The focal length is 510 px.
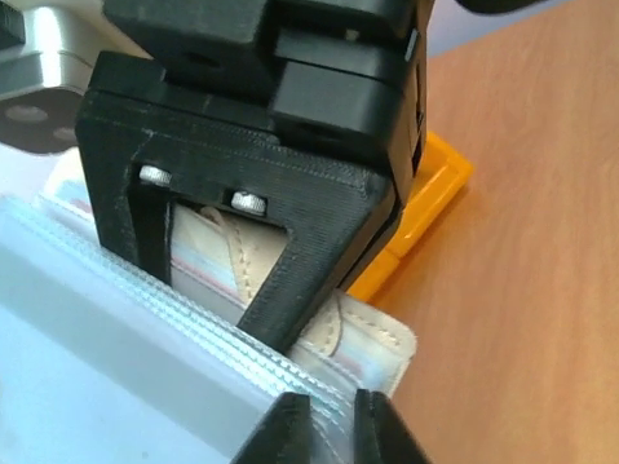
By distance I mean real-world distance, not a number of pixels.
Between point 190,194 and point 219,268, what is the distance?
2.2 centimetres

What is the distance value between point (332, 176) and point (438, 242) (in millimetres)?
443

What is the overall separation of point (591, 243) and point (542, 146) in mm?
134

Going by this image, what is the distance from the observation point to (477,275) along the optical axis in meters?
0.455

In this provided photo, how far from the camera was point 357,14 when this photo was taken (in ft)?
0.228

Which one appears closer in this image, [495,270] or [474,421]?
[474,421]

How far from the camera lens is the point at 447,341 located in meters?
0.436

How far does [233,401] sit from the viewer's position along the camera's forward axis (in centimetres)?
9.9

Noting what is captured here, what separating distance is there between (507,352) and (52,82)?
36.8cm

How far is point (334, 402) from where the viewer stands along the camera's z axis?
96mm

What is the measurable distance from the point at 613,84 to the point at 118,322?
521mm

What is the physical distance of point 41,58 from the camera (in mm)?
127

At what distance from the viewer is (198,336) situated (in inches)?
4.00

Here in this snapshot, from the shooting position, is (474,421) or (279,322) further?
(474,421)

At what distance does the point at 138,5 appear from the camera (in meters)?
0.079

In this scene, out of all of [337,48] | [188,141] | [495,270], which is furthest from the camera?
[495,270]

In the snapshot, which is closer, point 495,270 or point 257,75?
point 257,75

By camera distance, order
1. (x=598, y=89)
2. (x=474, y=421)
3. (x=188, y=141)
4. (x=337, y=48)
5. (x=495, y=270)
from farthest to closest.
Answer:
(x=598, y=89)
(x=495, y=270)
(x=474, y=421)
(x=188, y=141)
(x=337, y=48)

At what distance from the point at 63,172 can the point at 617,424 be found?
344mm

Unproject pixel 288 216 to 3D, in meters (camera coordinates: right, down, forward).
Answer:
(-0.004, -0.003, 0.095)

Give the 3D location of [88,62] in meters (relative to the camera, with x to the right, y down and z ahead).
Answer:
(-0.058, -0.044, 0.135)

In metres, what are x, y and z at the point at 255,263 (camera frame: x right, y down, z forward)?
(-0.012, 0.007, 0.115)

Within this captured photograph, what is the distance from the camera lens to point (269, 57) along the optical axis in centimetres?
7.9
